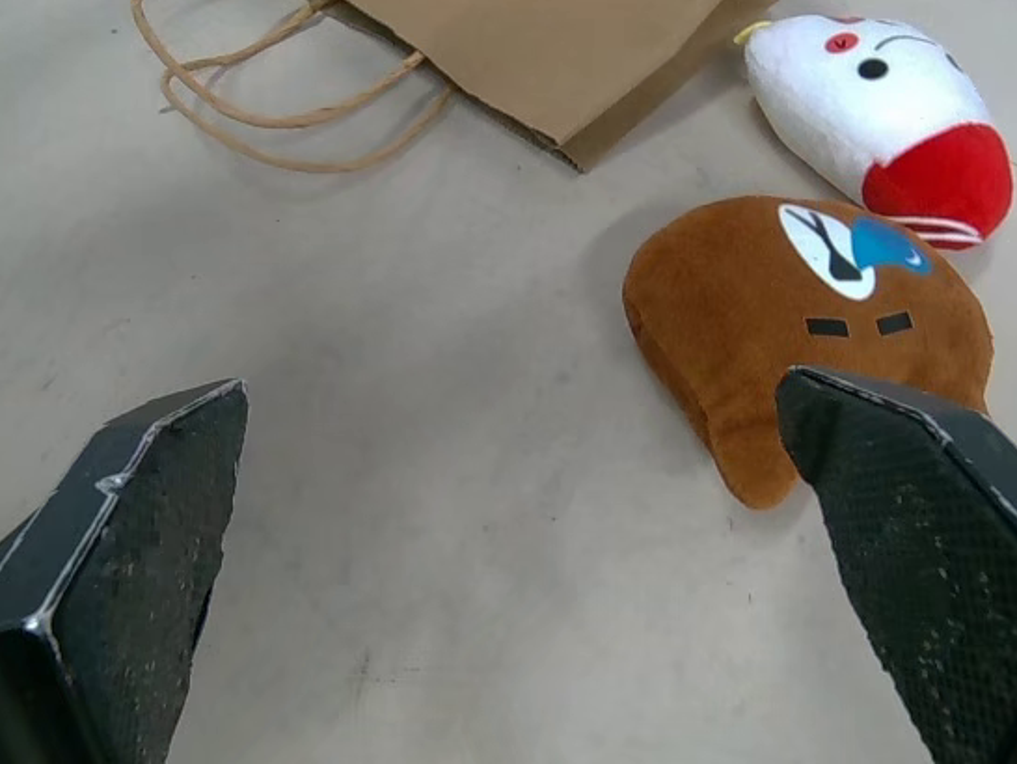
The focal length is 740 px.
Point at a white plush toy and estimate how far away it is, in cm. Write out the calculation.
Pixel: (865, 97)
Endpoints: (766, 22), (1008, 208)
Size in the image = √((1008 - 766)² + (208 - 22)²) = 305 px
Real size ≈ 10.0 cm
Depth = focal length · real size / size in the image = 740 · 10.0 / 305 = 24.3 cm
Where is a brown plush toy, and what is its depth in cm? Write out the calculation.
Pixel: (753, 287)
Endpoints: (670, 386), (945, 262)
Size in the image = √((945 - 670)² + (386 - 262)²) = 302 px
Real size ≈ 7.8 cm
Depth = focal length · real size / size in the image = 740 · 7.8 / 302 = 19.1 cm
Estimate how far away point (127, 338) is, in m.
0.204
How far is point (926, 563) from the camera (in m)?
0.073
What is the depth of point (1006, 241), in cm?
23.9
